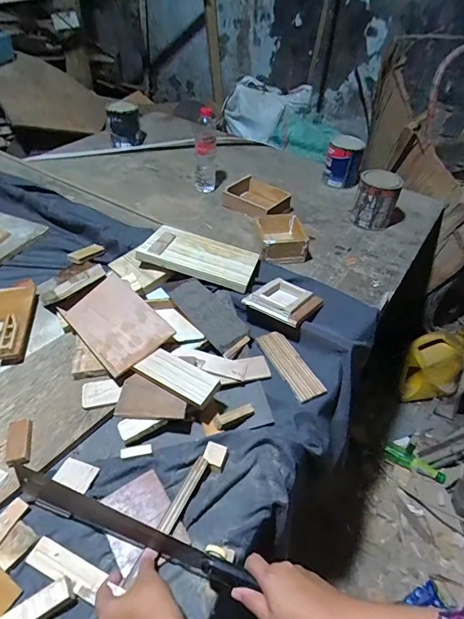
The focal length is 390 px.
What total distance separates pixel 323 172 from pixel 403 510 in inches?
44.01

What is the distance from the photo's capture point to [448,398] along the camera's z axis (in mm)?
1493

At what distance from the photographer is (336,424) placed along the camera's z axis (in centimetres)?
68.7

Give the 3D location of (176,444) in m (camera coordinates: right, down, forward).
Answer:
(-0.086, 0.209, 0.606)

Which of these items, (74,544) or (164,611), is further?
(74,544)

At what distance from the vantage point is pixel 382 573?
1.118 meters

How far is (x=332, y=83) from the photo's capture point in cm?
219.7

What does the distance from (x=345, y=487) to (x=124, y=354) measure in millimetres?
1002

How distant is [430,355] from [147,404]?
119.6cm

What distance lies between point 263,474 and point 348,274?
53.3 centimetres

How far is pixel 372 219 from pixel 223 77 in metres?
1.911

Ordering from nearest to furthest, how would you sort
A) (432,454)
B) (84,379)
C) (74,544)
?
(74,544), (84,379), (432,454)

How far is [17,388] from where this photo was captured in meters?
0.647

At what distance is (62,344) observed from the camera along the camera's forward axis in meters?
0.724

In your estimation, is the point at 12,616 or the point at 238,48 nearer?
the point at 12,616

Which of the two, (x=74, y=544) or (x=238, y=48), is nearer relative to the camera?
(x=74, y=544)

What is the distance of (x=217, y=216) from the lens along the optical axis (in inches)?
43.71

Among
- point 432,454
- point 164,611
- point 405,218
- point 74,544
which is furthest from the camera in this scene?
point 432,454

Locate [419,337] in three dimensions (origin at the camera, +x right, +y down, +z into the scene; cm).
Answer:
(67.8, 10.0, 141.0)

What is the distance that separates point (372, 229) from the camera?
3.631 feet

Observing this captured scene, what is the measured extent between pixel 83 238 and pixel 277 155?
847 mm

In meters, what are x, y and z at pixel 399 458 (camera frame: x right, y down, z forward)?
(0.563, 0.500, 1.309)

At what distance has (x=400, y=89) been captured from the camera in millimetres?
1430
